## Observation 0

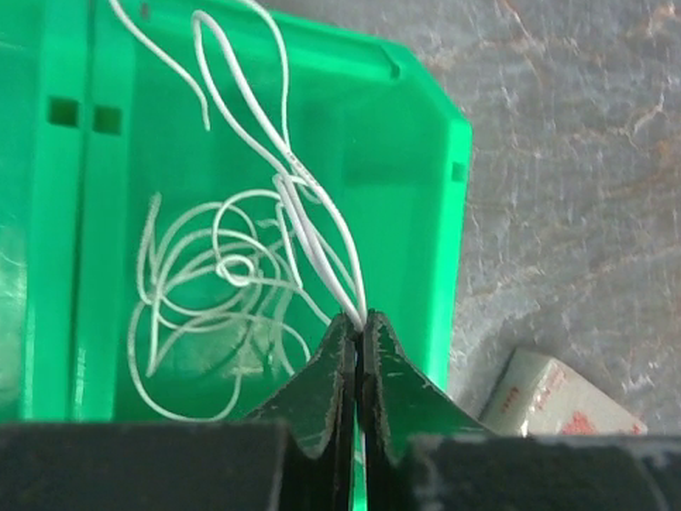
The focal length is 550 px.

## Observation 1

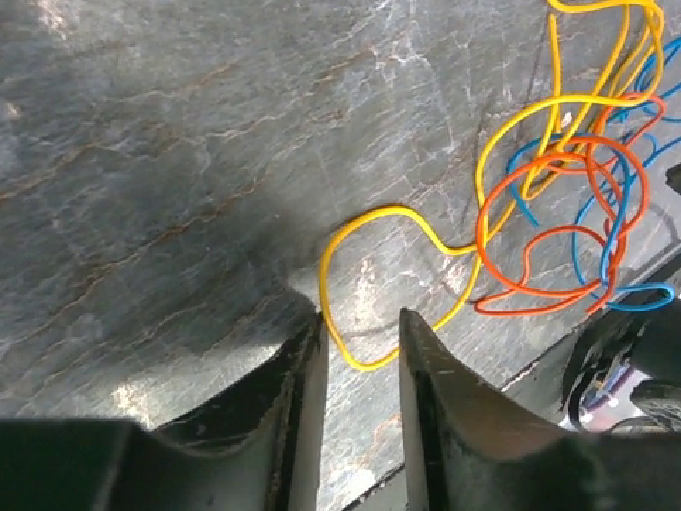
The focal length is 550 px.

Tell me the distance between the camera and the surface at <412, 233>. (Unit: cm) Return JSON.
{"value_cm": 16.2}
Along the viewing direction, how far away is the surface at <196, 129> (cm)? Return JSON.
{"value_cm": 10.0}
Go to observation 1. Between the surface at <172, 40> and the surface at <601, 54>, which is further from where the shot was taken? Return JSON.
{"value": "surface at <601, 54>"}
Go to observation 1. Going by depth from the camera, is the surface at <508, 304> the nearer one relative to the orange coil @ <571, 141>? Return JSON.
{"value": false}
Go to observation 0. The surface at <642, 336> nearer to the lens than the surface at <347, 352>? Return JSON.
{"value": false}
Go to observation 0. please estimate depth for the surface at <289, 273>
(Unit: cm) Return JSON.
{"value_cm": 24.6}
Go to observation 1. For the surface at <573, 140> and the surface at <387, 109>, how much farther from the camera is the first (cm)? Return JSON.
{"value_cm": 6.6}
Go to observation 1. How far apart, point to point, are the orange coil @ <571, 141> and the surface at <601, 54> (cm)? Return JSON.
{"value_cm": 3.1}
